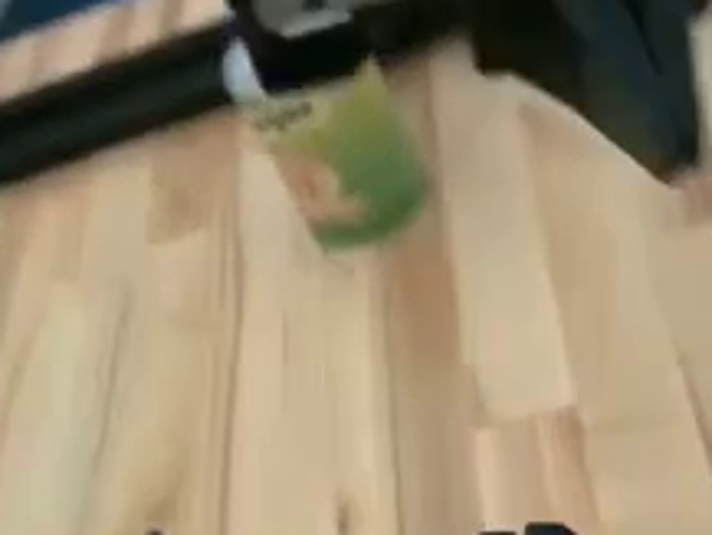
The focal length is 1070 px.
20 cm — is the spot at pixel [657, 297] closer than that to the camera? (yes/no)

No.

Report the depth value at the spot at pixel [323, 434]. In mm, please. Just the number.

466

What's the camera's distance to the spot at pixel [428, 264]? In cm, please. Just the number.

51.7

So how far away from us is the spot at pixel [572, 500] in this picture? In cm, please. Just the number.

39.5

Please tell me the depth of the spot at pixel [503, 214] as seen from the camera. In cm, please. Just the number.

52.1

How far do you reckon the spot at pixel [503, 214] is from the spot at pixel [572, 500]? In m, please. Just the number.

0.169

